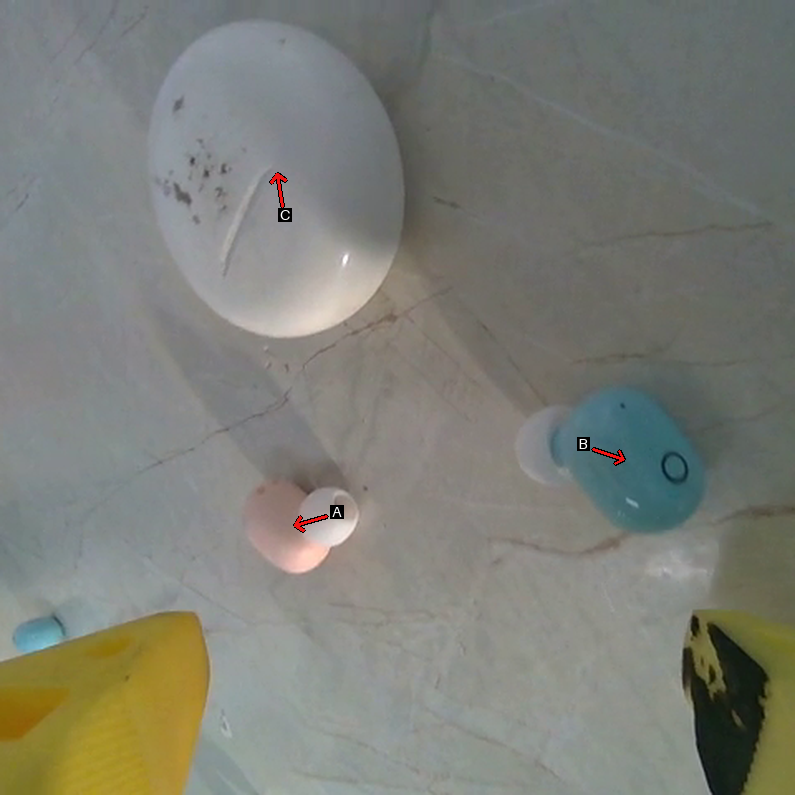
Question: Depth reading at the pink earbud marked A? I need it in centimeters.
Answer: 13.8

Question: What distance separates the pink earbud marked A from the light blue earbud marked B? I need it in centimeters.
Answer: 7.7

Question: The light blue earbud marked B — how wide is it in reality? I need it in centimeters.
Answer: 1.6

